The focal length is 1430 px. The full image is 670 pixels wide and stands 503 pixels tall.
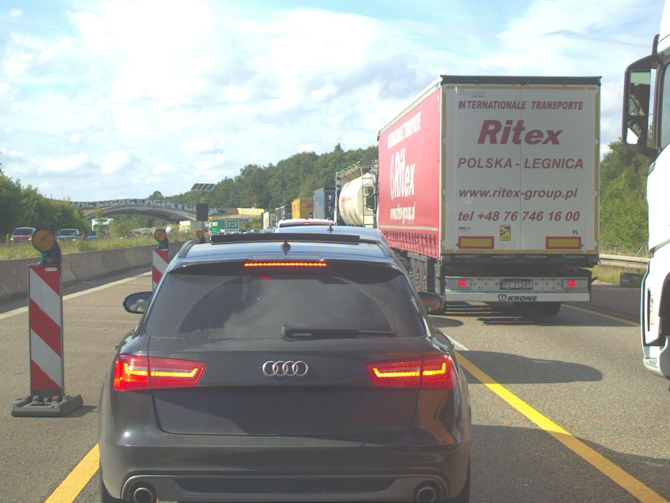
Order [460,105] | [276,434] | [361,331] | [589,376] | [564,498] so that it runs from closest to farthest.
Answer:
1. [276,434]
2. [361,331]
3. [564,498]
4. [589,376]
5. [460,105]

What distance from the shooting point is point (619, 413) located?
1201 cm

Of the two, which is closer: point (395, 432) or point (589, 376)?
point (395, 432)

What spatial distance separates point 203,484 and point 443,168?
59.0 feet

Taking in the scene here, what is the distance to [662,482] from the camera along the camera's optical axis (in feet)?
29.1

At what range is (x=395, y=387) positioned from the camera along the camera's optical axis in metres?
6.48

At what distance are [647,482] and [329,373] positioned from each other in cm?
318

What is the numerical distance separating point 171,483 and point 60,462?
3187 millimetres

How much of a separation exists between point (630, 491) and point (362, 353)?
2.68 m

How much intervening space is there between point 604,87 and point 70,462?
49.4 ft

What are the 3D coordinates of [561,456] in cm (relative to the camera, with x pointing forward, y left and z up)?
(979, -154, -138)

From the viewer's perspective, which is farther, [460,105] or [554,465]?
[460,105]

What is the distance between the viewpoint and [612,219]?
22.8m

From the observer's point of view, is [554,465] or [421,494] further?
[554,465]

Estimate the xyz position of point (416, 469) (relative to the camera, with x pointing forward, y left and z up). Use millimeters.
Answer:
(6351, -358, -955)

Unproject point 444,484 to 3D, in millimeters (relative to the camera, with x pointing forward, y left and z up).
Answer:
(6442, -492, -1037)

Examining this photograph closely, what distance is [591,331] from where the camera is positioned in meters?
21.6

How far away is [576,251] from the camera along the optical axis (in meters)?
22.7

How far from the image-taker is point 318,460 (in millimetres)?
6361

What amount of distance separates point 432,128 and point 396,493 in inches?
791

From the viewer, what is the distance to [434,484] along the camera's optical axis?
6.42 meters

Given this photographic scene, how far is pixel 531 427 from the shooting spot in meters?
11.3

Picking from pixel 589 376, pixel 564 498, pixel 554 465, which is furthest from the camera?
pixel 589 376
